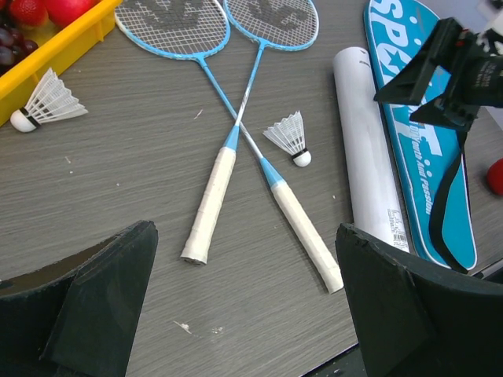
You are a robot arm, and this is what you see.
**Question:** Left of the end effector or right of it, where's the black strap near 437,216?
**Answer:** Right.

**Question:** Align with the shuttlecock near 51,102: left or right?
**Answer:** Left for the shuttlecock near 51,102.

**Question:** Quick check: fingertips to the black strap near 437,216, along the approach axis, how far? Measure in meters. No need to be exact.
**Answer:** The black strap near 437,216: 0.19 m.

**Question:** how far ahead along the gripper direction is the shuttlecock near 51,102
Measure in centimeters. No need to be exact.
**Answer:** 23 cm from the fingertips.

